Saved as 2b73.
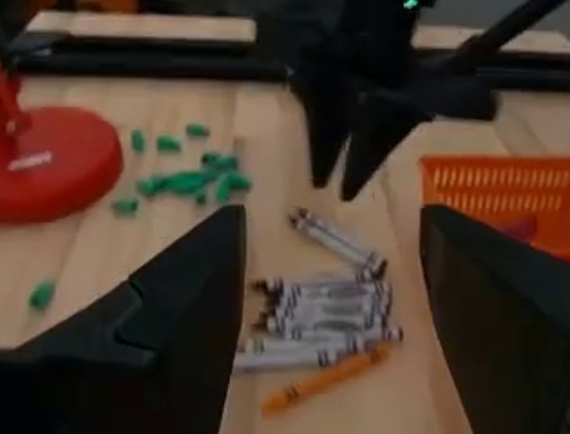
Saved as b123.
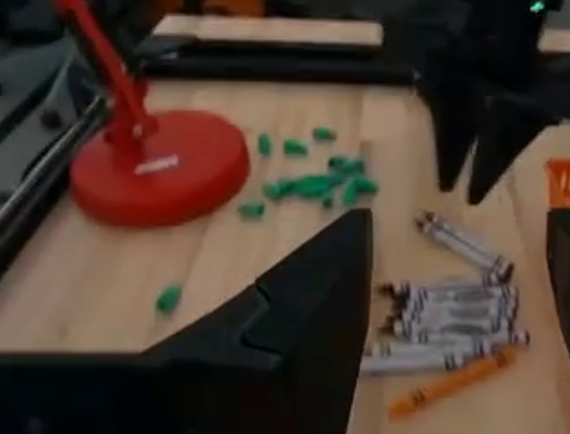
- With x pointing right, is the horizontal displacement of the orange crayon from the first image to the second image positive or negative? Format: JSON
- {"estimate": "positive"}
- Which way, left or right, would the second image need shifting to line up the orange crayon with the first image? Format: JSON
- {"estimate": "left"}
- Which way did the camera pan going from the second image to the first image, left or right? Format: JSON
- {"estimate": "right"}
